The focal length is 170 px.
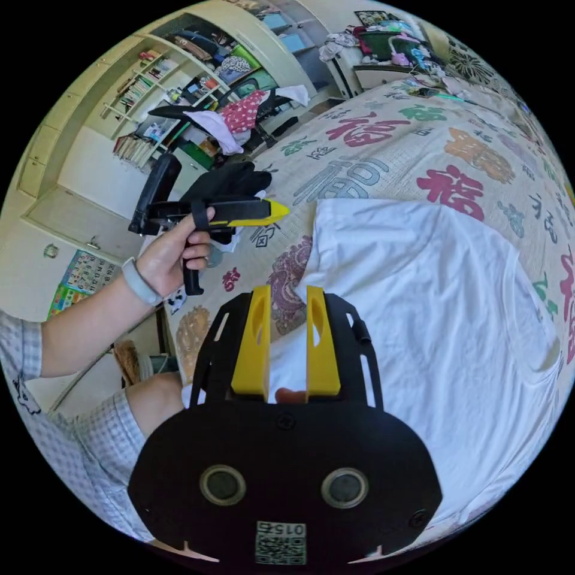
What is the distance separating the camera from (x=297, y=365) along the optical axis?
0.191 metres

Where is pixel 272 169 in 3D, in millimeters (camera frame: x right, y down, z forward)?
(-37, -289, 340)

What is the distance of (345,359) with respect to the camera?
68mm

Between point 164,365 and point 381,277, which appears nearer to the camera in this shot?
point 381,277

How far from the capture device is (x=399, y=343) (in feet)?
0.479

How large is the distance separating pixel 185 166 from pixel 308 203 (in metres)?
1.745

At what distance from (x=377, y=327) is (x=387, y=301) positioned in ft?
0.099

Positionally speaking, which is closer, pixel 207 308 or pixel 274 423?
pixel 274 423

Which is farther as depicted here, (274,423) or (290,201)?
(290,201)

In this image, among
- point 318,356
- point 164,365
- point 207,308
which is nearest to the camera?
point 318,356

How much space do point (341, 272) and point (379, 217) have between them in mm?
93

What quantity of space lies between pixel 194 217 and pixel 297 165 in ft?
0.873

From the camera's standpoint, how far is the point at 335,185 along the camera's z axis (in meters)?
0.234

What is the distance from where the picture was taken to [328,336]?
7.9 cm

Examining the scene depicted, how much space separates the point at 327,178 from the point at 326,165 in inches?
1.75

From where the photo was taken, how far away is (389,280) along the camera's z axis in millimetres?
169

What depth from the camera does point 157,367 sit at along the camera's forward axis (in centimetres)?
73.2

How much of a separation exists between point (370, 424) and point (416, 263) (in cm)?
18.2

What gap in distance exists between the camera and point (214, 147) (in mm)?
1301

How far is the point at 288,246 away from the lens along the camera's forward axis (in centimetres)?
24.9

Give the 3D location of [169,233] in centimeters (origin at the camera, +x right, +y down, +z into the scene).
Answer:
(-13.7, -6.6, 15.9)

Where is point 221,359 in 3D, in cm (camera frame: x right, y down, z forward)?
(-3.0, 3.0, 6.8)

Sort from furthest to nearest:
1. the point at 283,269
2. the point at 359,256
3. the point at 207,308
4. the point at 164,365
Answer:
the point at 164,365, the point at 207,308, the point at 283,269, the point at 359,256
